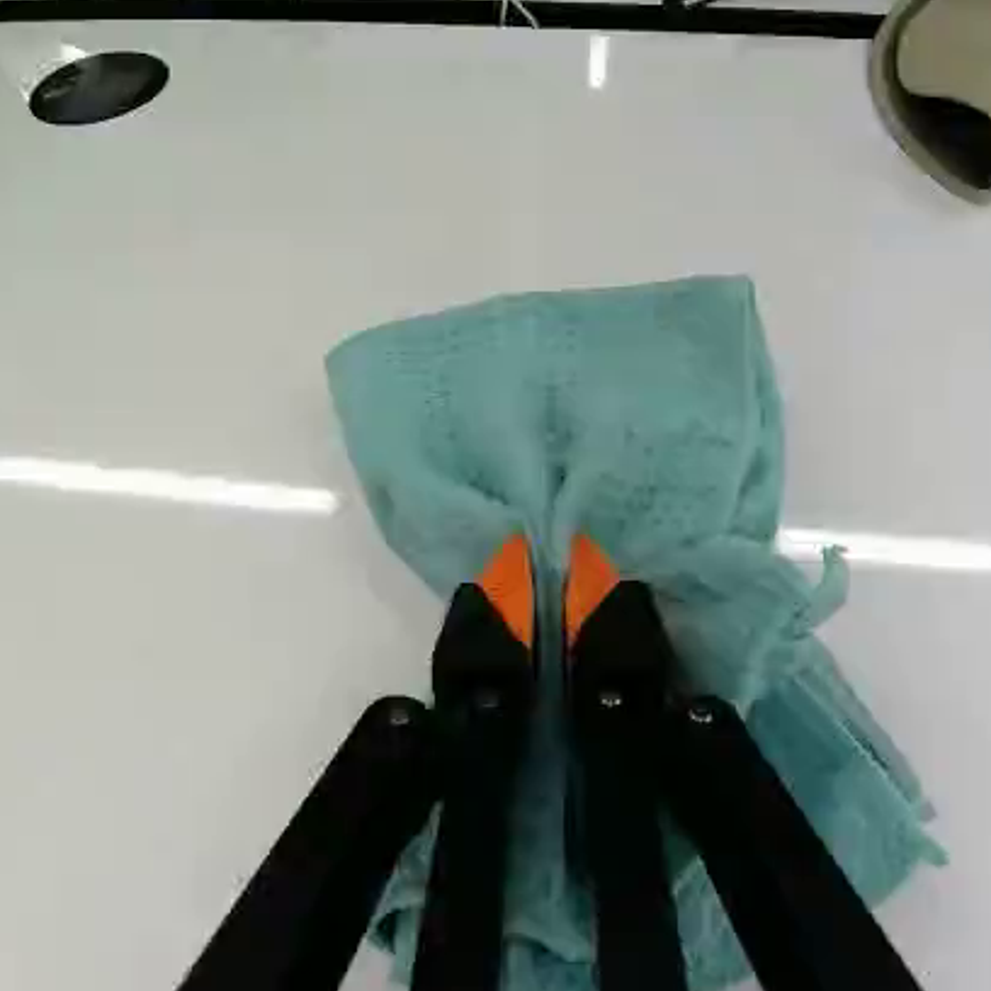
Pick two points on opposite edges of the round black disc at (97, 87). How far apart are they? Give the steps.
Real size: about 9.1 cm
Edges: (29, 105), (168, 70)
Size in pixels = sqrt((168 - 29)^2 + (105 - 70)^2) = 143 px
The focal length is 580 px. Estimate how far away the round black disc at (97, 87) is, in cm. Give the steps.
Distance from the camera = focal length * real size / size in pixels = 580 * 9.1 / 143 = 36.9 cm
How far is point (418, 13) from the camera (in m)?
0.430
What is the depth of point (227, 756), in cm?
18.2
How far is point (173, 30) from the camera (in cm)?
42.0
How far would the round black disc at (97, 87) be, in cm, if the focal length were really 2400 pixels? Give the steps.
Distance from the camera = focal length * real size / size in pixels = 2400 * 9.1 / 143 = 152.7 cm
